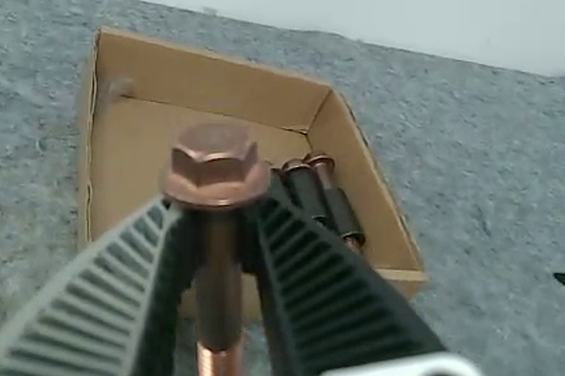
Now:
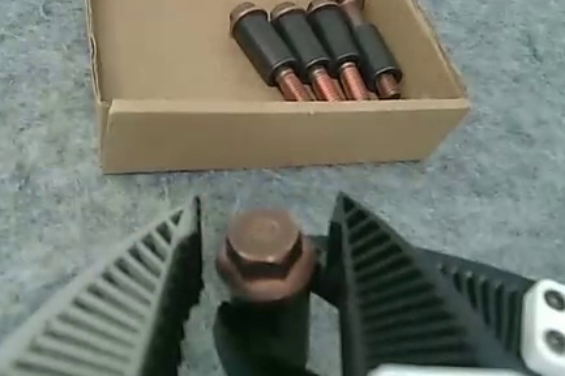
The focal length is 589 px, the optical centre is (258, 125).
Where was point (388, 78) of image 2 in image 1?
[352, 242]
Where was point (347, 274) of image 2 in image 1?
on the gripper
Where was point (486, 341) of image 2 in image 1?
on the gripper
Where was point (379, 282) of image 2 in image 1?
on the gripper
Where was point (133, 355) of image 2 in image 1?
on the gripper
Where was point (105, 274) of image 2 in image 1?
on the gripper
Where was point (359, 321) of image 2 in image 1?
on the gripper
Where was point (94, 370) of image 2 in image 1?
on the gripper
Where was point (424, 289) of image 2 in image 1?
on the gripper
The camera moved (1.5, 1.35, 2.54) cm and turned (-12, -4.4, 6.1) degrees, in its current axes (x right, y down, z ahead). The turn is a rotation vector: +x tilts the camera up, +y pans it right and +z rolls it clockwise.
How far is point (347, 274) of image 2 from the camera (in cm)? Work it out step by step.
Match in image 1: it moves with the camera, so can't triangulate
Depth ≈ 10.3 cm
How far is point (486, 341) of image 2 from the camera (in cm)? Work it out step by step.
Match in image 1: it moves with the camera, so can't triangulate
Depth ≈ 8.4 cm
